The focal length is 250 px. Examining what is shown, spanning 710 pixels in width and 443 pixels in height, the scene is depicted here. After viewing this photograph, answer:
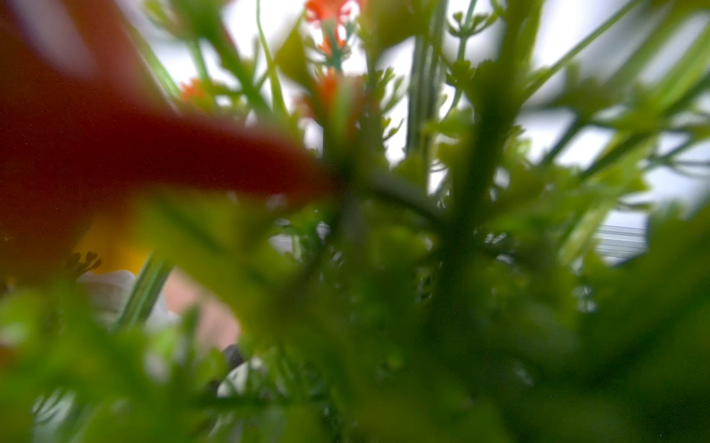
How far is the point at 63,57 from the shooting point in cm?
7.0

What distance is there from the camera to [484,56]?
80 mm

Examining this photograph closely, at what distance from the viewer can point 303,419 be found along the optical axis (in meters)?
0.08

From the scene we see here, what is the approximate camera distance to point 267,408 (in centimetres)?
6.4

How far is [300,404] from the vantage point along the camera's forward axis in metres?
0.08

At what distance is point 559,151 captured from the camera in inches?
4.03

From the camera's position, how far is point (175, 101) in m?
0.08
